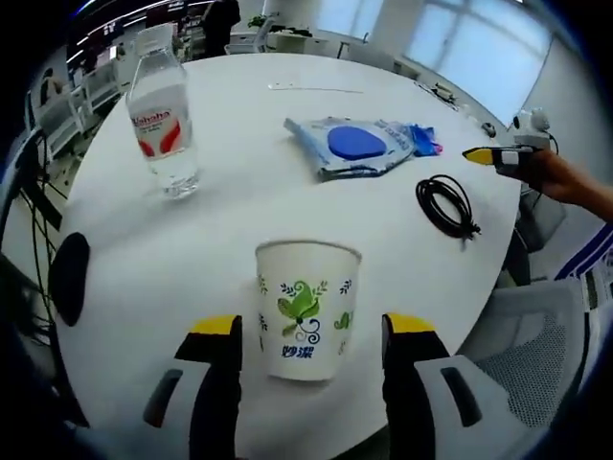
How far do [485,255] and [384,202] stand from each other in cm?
20.2

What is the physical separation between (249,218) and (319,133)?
16.8 cm

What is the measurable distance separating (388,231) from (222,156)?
217 millimetres

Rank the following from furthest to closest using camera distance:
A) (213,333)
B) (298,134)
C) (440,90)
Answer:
(440,90) > (298,134) > (213,333)

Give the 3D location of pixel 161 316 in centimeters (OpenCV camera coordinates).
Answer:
(-12.2, 7.1, 11.8)

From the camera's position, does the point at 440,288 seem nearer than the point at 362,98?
Yes

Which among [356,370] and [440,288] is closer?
[356,370]

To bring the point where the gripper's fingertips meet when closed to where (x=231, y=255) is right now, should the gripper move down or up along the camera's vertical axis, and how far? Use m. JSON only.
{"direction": "up", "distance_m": 0.028}

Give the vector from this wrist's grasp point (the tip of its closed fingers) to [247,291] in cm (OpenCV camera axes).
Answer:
(-4.9, 0.0, 2.5)

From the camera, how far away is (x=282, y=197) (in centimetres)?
20.8

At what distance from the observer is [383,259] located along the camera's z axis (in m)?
0.192

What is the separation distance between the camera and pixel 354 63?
87.2 centimetres

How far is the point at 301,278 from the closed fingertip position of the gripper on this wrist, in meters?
0.030

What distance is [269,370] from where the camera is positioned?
0.091m

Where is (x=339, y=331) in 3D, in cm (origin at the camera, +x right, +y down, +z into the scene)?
(1.5, 5.6, 10.0)

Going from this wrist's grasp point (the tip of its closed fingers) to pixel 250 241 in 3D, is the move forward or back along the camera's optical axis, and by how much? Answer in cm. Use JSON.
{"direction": "forward", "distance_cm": 4.9}

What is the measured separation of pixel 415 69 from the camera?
69.18 inches

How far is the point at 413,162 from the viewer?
12.34 inches

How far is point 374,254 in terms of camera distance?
0.632ft

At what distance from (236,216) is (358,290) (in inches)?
5.22

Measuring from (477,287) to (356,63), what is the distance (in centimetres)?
127.6

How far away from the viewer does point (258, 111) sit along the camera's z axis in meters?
0.303

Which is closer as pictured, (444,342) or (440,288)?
(444,342)

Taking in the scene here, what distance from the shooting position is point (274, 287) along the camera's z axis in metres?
0.108

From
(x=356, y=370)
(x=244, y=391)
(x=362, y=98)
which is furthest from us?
(x=362, y=98)

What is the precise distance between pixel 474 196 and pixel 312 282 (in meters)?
0.411

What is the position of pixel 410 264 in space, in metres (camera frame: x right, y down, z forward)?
(0.104, 0.039, 0.195)
